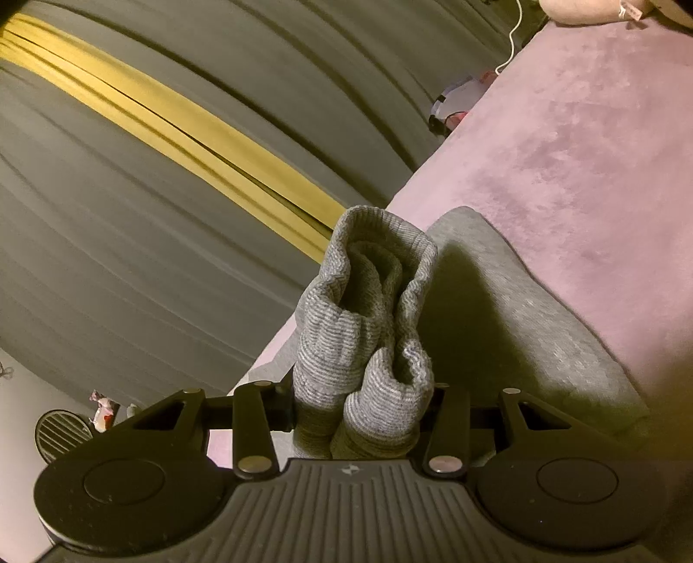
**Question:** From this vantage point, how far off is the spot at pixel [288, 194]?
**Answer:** That's 1171 millimetres.

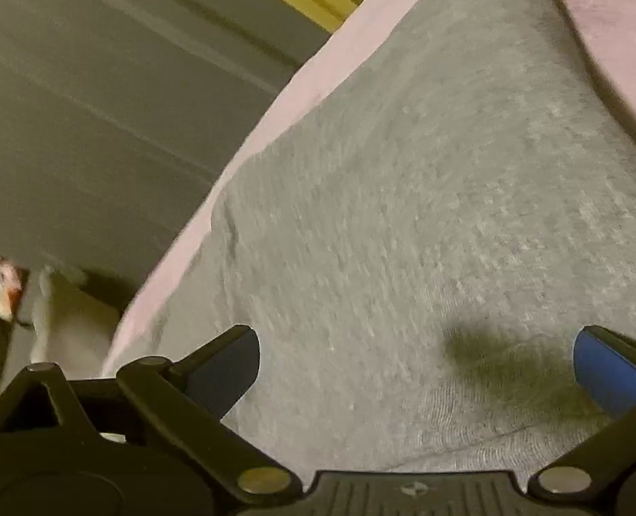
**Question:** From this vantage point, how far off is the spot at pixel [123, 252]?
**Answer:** That's 1787 millimetres.

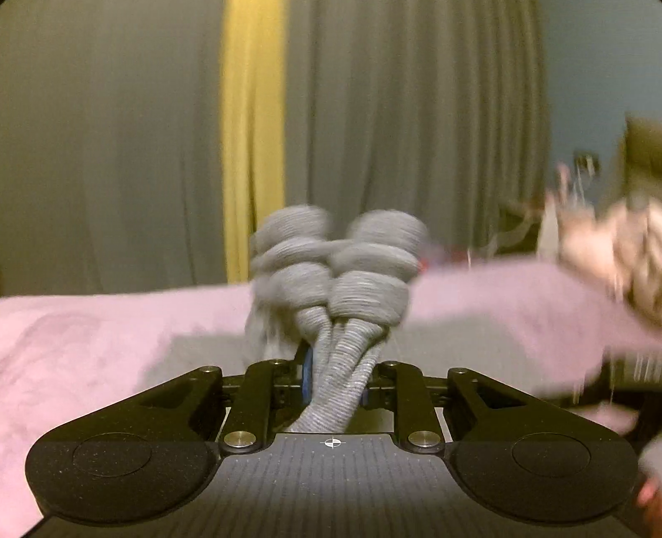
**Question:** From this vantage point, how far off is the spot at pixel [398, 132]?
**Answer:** That's 1198 millimetres.

